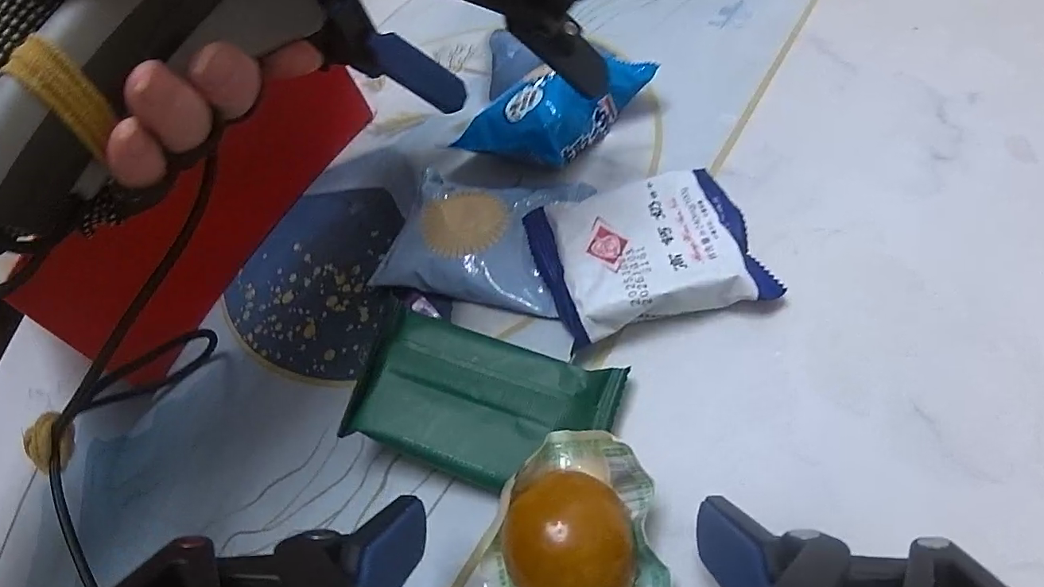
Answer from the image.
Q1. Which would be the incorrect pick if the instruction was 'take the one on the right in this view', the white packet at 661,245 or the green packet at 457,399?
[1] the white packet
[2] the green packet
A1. [2]

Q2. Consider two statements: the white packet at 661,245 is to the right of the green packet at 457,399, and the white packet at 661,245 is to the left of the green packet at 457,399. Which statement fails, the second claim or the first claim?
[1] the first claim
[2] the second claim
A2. [2]

